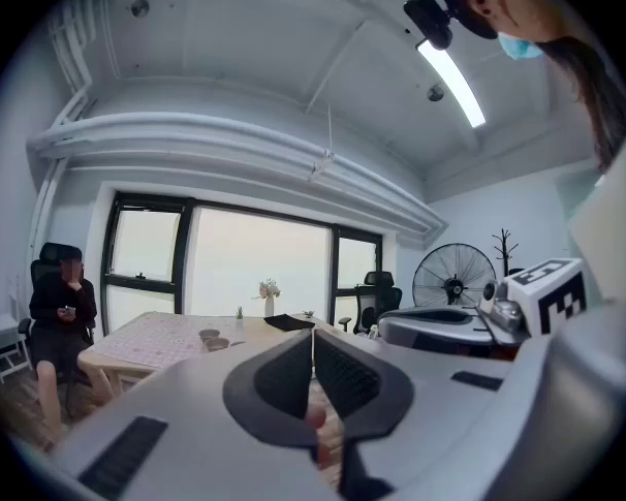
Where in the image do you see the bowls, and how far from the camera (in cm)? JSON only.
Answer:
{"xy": [214, 340], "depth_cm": 63.1}

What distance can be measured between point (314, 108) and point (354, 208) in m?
1.461

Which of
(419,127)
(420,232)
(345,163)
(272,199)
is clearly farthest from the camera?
(420,232)

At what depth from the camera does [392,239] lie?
7.472 ft

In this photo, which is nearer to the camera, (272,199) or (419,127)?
(272,199)

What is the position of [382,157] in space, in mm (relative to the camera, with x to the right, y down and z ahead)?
(1127, -1510, 2198)

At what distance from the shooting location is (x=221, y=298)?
1432 mm

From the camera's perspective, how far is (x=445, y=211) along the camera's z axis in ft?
7.675

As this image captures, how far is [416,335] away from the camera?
110 mm

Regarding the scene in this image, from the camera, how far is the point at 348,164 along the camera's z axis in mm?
1196

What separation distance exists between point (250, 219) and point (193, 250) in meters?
0.681

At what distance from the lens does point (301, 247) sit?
1884mm

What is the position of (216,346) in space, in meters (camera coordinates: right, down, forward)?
(-0.470, 0.468, 0.616)

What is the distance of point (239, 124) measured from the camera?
80.4 centimetres

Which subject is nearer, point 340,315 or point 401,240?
point 340,315

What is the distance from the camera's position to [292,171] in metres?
1.304

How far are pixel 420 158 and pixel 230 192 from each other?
10.935 ft

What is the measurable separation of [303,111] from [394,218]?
2000mm
